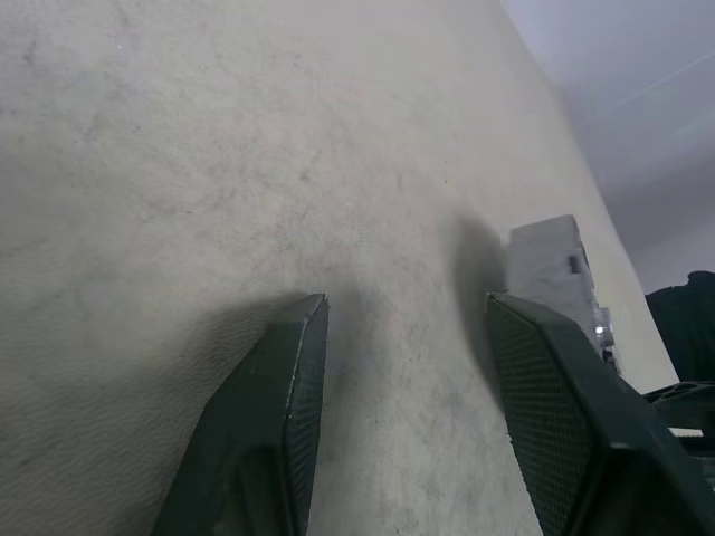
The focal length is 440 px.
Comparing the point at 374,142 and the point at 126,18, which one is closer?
the point at 126,18

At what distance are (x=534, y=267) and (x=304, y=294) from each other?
0.105 m

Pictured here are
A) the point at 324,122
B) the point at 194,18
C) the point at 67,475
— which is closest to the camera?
the point at 67,475

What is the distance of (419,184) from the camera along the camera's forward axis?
175mm

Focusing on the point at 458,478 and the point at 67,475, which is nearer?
the point at 67,475

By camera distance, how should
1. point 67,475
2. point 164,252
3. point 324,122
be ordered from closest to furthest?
point 67,475 → point 164,252 → point 324,122

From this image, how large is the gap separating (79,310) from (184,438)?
1.09 inches

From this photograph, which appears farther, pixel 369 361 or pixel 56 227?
pixel 369 361

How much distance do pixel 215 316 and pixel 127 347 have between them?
0.018 meters

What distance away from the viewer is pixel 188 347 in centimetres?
8.2

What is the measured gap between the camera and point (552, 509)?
71 millimetres

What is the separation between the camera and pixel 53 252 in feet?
0.235

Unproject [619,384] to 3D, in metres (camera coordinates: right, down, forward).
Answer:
(0.038, 0.017, 0.064)

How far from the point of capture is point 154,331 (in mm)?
79

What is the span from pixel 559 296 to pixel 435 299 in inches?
1.96

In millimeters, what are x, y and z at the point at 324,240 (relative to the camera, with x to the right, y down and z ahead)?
(-10, -8, 120)

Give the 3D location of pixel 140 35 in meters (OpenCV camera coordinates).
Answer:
(-0.050, -0.053, 0.099)

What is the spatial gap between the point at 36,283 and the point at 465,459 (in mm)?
115

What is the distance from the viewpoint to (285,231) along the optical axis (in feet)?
0.364

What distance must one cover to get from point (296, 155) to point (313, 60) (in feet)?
0.155

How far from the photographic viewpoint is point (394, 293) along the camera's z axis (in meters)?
0.135

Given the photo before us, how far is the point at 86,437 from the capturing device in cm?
6.5

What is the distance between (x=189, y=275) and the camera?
0.088m
